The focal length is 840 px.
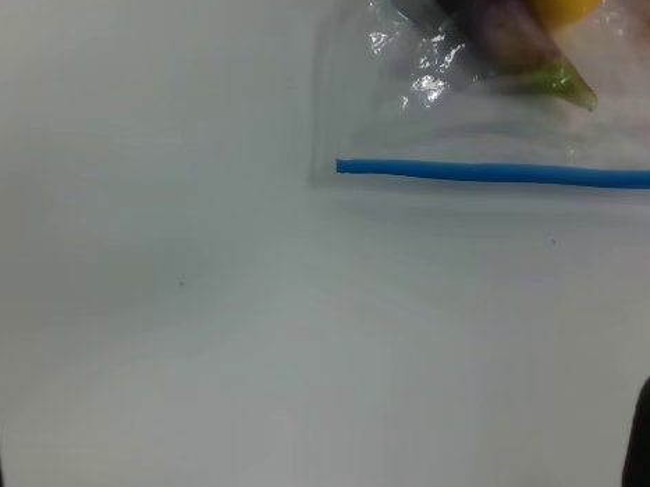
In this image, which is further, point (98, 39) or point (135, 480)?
point (98, 39)

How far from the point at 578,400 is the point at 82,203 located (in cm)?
28.3

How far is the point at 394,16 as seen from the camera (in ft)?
1.86

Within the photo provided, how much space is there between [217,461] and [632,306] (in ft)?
0.76

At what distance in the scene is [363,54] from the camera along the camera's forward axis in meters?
0.55

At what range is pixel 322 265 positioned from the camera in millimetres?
461

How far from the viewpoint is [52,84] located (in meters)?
0.52

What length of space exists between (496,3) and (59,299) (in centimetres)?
31.3

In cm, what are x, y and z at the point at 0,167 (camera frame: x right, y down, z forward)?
(-18.7, -4.4, 48.2)

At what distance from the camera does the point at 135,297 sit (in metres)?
0.44

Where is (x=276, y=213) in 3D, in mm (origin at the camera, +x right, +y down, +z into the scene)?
(-28, -17, 477)

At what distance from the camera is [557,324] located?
44.9 centimetres

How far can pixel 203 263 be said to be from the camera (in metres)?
0.46

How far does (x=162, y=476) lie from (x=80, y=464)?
0.127 ft

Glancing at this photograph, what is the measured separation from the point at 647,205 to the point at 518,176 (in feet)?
0.25

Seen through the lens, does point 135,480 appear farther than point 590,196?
No

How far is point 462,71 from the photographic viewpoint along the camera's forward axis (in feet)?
1.77

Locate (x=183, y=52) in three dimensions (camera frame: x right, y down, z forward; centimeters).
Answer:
(-9.1, -12.3, 53.9)

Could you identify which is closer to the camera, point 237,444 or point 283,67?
point 237,444

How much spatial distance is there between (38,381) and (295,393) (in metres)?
0.13

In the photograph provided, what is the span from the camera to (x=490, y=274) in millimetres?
465
